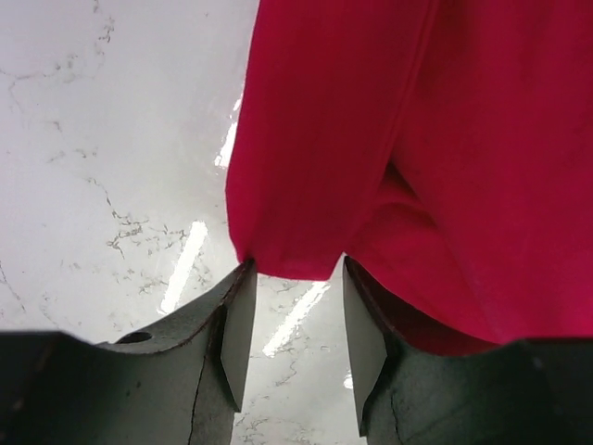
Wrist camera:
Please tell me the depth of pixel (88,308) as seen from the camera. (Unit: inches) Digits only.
8.0
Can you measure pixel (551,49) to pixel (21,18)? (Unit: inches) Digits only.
6.5
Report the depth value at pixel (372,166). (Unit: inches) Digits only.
4.8
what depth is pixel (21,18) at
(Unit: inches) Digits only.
4.7
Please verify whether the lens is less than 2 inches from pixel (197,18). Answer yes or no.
No.
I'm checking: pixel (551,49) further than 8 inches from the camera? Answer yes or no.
No.
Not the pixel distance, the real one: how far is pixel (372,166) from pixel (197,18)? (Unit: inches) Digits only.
2.9
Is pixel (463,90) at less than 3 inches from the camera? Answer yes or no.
No.
